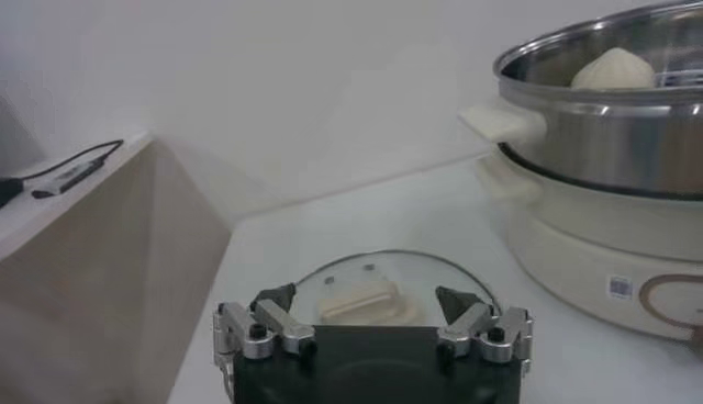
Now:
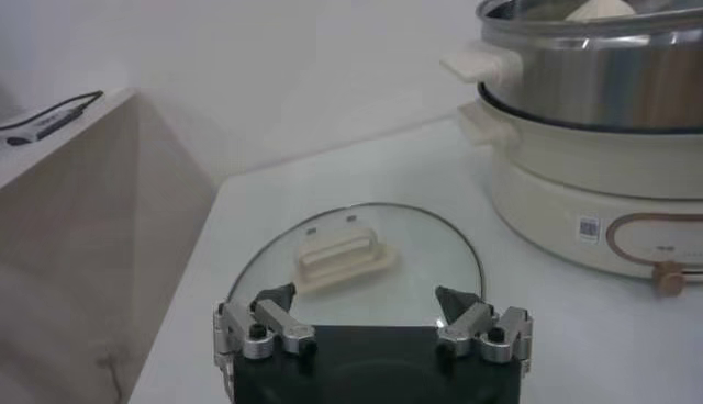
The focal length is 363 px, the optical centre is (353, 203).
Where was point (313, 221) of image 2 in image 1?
[330, 268]
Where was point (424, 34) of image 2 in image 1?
[436, 80]
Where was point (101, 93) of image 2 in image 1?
[121, 142]
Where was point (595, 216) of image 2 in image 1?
[627, 276]
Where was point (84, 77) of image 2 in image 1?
[105, 124]
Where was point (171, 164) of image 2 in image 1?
[186, 206]
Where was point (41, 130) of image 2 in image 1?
[64, 183]
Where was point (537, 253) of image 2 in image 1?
[564, 307]
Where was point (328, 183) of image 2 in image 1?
[343, 228]
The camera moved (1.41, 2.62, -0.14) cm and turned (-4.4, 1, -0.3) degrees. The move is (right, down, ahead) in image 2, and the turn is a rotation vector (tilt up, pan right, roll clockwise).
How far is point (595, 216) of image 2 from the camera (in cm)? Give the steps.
Same point in image 1: (627, 276)
Lens distortion: small
With the camera's turn undone = (627, 276) rotated by (4.4, -1, 0.3) degrees = (614, 248)
Parallax in y = 248 - 216 = 32 px
Pixels from centre = 248 - 203 = 45 px
Depth = (focal length * move down - pixels from centre * move ahead) / parallax = (363 * 2.62 - 45 * (-0.14)) / 32 = (951.06 - (-6.3)) / 32 = 957.36 / 32 = 29.9 cm
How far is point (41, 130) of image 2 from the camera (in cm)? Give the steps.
Same point in image 1: (64, 183)
Lens distortion: small
With the camera's turn undone = (64, 183) rotated by (4.4, -1, 0.3) degrees = (51, 153)
Parallax in y = 153 - 130 = 23 px
Pixels from centre = 153 - 203 = -50 px
Depth = (focal length * move down - pixels from centre * move ahead) / parallax = (363 * 2.62 - (-50) * (-0.14)) / 23 = (951.06 - 7) / 23 = 944.06 / 23 = 41.0 cm
